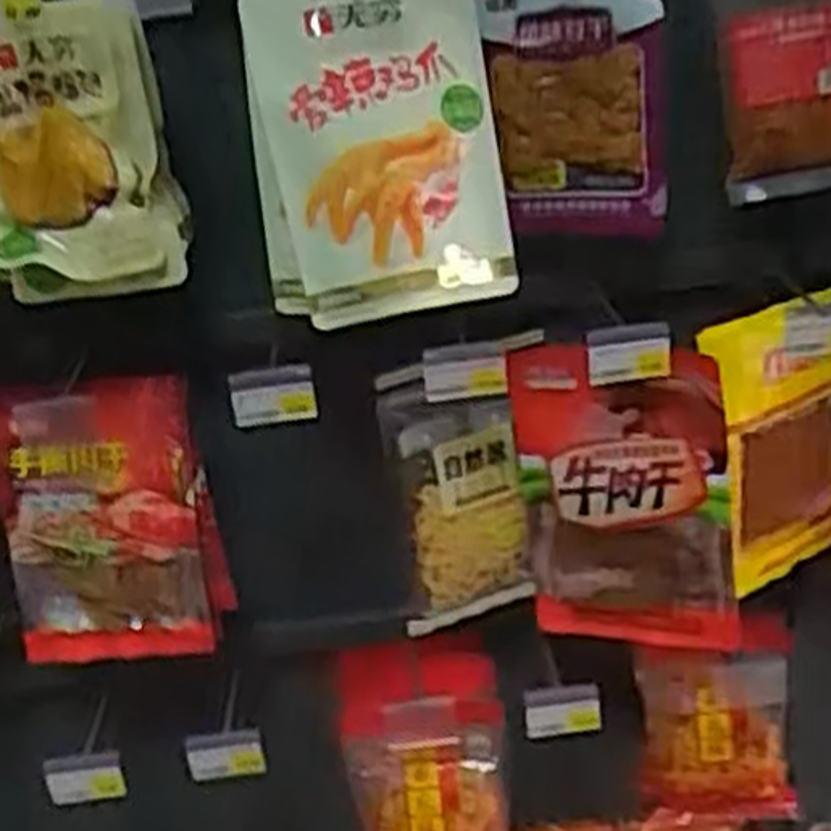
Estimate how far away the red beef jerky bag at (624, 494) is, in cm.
102.4
